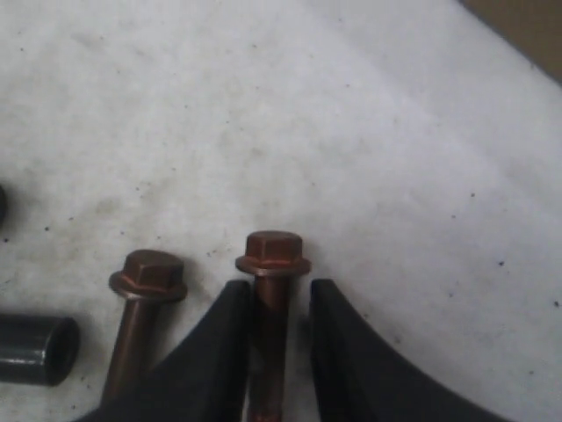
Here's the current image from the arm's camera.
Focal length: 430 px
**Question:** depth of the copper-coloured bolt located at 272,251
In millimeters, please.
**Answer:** 110

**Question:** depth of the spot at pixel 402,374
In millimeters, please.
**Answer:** 73

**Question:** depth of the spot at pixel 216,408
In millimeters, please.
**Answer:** 62

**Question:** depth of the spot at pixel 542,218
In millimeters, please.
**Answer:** 123

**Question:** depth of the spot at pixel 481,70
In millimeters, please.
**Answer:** 125

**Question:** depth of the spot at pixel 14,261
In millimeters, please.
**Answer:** 127

